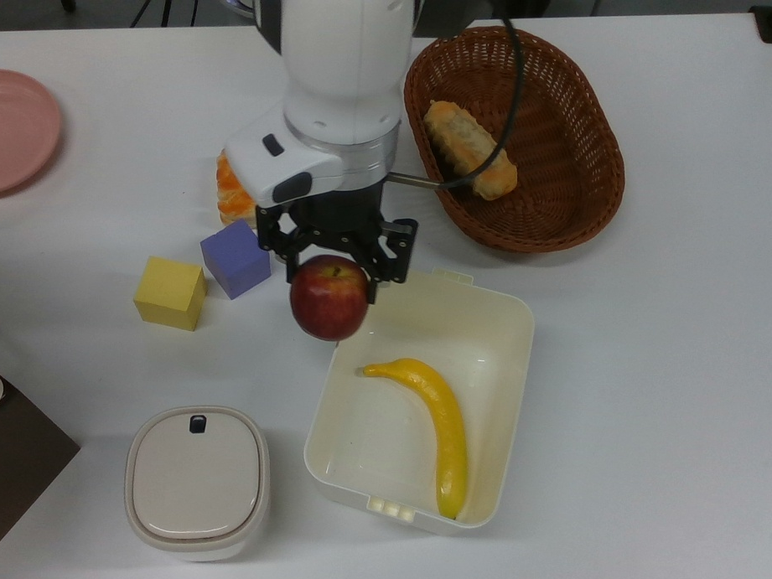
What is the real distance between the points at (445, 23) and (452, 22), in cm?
0.5
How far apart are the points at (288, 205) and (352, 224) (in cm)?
7.5
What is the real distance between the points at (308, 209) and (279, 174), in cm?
7.5
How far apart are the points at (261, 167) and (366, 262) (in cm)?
16.0
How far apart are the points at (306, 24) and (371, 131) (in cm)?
9.1
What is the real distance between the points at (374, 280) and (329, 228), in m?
0.097
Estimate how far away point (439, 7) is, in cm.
54.0
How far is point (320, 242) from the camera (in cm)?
66.4
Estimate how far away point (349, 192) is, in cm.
57.8
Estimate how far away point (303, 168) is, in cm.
52.9
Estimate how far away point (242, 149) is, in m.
0.547
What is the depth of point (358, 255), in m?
0.654
